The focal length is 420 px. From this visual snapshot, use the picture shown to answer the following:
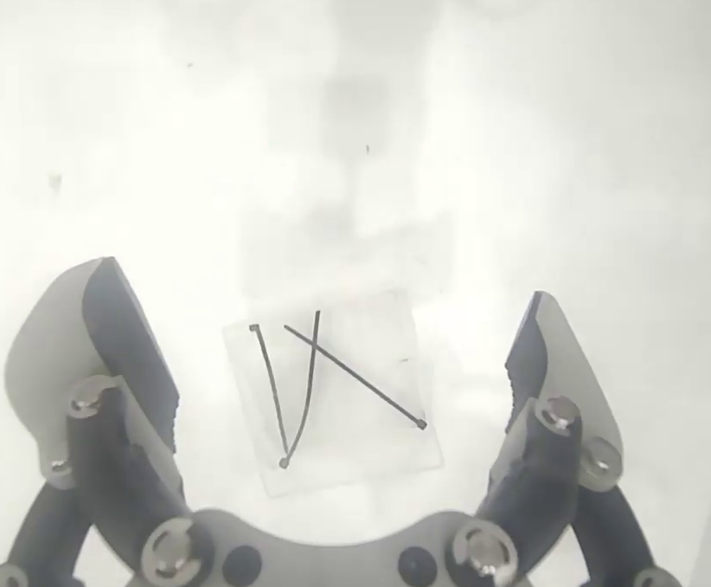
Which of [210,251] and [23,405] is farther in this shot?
[210,251]

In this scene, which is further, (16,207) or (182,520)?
(16,207)

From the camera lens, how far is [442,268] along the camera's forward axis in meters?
0.233

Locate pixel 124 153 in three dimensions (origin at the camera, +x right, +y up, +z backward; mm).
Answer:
(-135, 82, -231)

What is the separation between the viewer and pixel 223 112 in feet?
0.742

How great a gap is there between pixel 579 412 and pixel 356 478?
18.9 centimetres

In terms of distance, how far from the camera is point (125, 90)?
0.226 m

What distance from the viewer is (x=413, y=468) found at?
24.8cm

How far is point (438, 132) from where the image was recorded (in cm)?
22.4

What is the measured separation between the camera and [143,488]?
64 mm

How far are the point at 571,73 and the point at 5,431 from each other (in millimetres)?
407

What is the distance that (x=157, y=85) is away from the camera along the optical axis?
0.738ft

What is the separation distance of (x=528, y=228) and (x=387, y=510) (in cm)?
18.4

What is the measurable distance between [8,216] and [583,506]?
31.4 cm

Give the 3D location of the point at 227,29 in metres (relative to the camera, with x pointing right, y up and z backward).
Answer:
(-0.072, 0.148, -0.220)

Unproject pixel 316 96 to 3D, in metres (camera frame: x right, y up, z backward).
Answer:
(-0.022, 0.109, -0.224)

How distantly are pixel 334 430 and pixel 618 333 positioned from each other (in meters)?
0.171

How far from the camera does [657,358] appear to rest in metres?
0.237

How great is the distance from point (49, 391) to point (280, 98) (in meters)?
0.199

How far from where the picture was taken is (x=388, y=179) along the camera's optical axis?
22.8 centimetres
